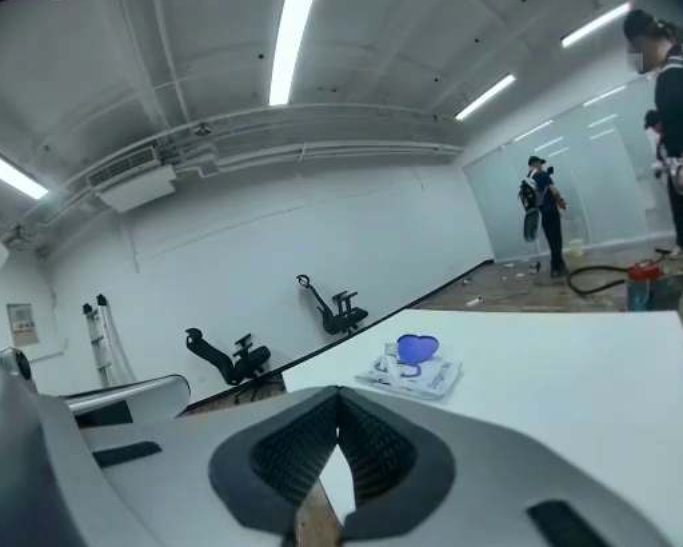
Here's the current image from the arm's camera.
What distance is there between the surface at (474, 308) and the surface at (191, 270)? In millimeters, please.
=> Approximately 3668 mm
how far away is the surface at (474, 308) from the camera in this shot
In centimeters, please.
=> Approximately 226.6 cm
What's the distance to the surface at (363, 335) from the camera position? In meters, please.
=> Approximately 0.757 m
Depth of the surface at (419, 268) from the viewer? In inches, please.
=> Approximately 136.7 in
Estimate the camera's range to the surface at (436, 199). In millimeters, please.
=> Approximately 3884 mm
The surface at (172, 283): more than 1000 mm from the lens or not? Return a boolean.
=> True
